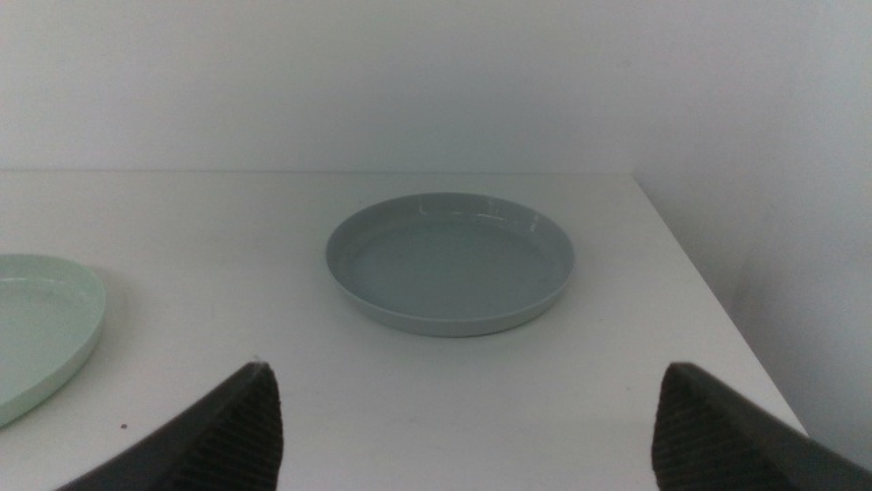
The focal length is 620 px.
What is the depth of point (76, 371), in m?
0.362
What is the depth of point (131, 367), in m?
0.371
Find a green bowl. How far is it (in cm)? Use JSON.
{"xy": [40, 328], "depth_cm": 39.6}
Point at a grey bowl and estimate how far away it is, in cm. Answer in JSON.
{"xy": [450, 262], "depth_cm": 48.2}
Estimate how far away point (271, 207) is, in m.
0.564
